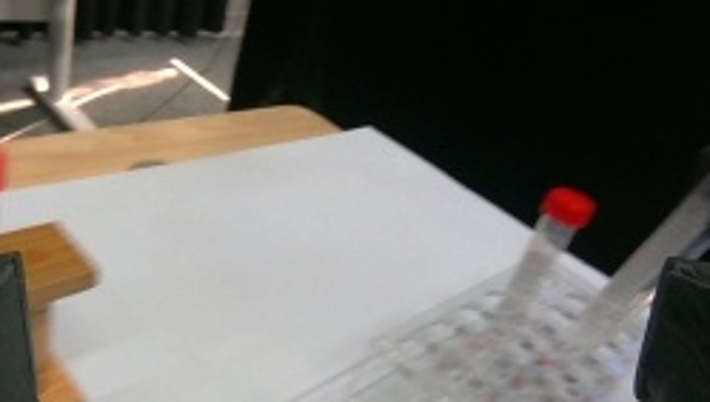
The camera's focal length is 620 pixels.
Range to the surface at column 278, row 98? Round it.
Its depth is about 161 cm.

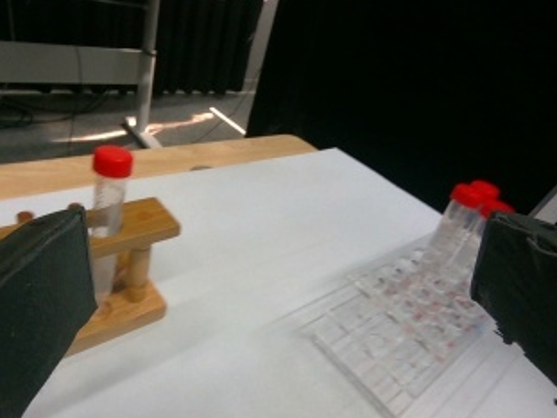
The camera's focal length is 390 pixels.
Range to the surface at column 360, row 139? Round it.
Its depth is about 142 cm.

